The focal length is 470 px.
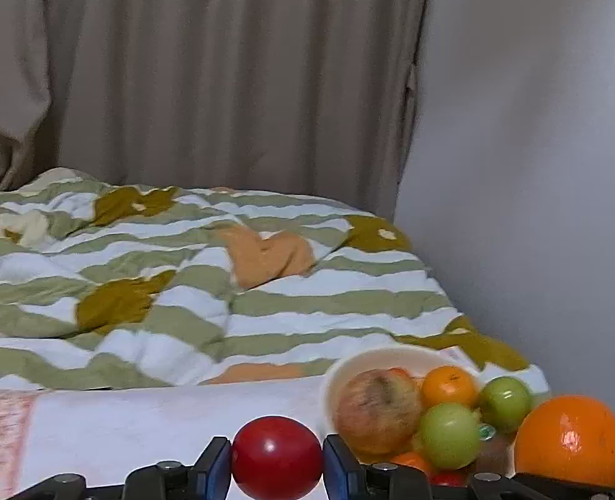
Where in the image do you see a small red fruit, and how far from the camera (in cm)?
[277, 458], 13.2 cm

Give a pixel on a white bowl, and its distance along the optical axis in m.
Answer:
(382,357), 0.460 m

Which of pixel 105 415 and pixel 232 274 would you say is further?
pixel 232 274

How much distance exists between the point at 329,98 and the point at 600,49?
2.946 feet

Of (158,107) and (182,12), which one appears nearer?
(182,12)

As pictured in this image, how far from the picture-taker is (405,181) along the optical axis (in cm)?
147.7

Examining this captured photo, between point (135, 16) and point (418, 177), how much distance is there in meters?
0.971

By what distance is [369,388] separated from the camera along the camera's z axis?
1.169ft

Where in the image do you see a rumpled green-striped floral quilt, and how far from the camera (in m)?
(91,281), 0.846 m

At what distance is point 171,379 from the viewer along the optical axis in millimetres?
643

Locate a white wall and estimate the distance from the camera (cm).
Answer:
(593, 125), 78.9 cm

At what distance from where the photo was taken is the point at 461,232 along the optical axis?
1212 mm

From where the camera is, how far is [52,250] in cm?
93.8

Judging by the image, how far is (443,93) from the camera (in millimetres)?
1270

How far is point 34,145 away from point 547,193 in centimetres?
136.5

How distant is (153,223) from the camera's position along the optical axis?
110.0 cm

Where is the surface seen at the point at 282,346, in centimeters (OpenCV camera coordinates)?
(-4.2, 16.0, 77.2)

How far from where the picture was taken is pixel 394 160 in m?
1.489

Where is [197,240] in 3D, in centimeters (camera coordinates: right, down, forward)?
(-24.1, -2.4, 102.1)

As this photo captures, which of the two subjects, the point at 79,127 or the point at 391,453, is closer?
the point at 391,453

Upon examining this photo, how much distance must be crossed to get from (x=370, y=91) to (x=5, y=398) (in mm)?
1381

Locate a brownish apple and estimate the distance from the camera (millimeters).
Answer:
(376, 411), 342 millimeters
